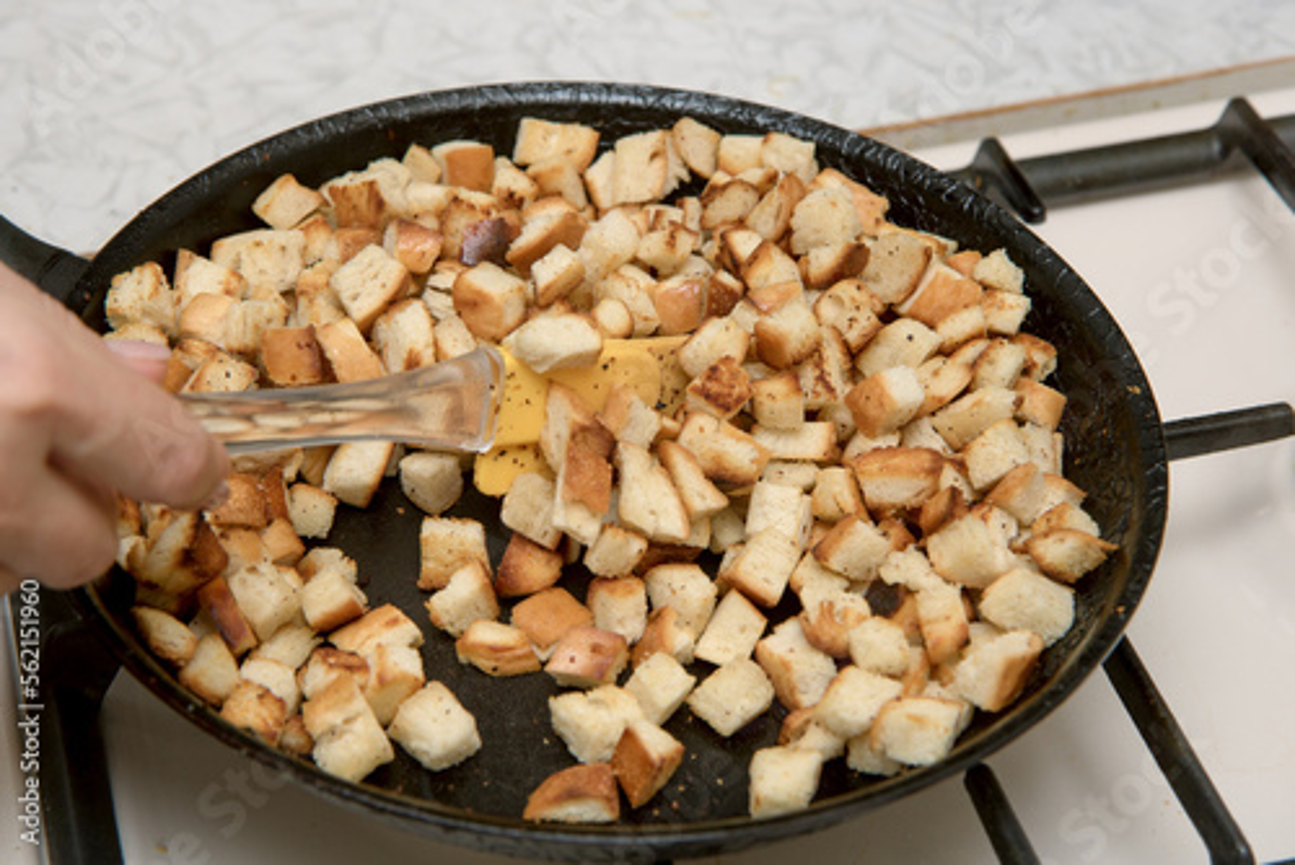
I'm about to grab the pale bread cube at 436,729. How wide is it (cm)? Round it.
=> 2
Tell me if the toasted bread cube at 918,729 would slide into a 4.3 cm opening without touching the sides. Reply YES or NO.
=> YES.
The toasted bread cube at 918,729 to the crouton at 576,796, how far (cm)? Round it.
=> 8
